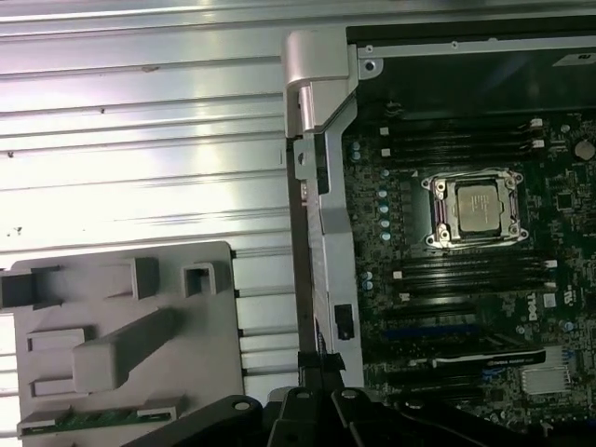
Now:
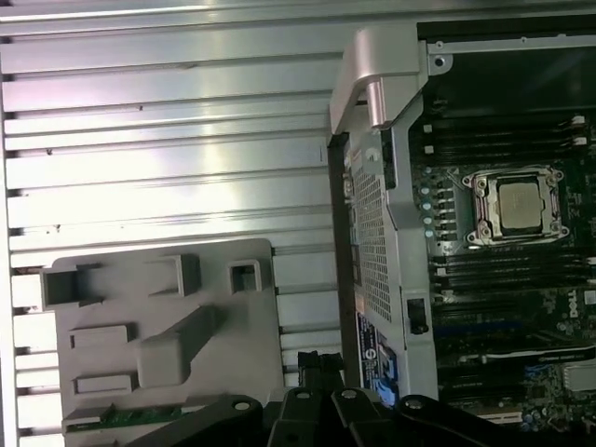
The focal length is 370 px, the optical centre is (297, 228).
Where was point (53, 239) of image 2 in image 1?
[14, 242]
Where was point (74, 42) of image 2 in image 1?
[35, 44]
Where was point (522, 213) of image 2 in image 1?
[481, 216]
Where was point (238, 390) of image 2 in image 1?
[198, 392]
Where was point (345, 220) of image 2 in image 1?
[303, 222]
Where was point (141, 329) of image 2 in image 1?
[99, 332]
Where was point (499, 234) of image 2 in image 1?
[457, 237]
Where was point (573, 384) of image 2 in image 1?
[530, 387]
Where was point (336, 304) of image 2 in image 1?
[294, 308]
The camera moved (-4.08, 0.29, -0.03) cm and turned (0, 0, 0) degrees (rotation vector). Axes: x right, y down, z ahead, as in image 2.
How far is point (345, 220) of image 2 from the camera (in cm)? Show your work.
In image 1: (303, 222)
Lens distortion: small
With the camera's turn undone = (303, 222) rotated by (0, 0, 0) degrees = (303, 222)
Parallax in x = 303 − 345 = -42 px
Pixels from centre = 303 − 297 = 6 px
Depth = (focal length × move right − pixels from centre × move ahead) ÷ parallax = (370 × (-4.08) − 6 × (-0.03)) ÷ (-42) = (-1509.6 − (-0.18)) ÷ (-42) = -1509.42 ÷ (-42) = 35.9 cm
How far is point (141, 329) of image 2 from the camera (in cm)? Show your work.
In image 1: (99, 332)
Lens distortion: small
With the camera's turn undone = (99, 332) rotated by (0, 0, 0) degrees = (99, 332)
Parallax in x = 99 − 141 = -42 px
Pixels from centre = 99 − 297 = -198 px
Depth = (focal length × move right − pixels from centre × move ahead) ÷ parallax = (370 × (-4.08) − (-198) × (-0.03)) ÷ (-42) = (-1509.6 − 5.94) ÷ (-42) = -1515.54 ÷ (-42) = 36.1 cm
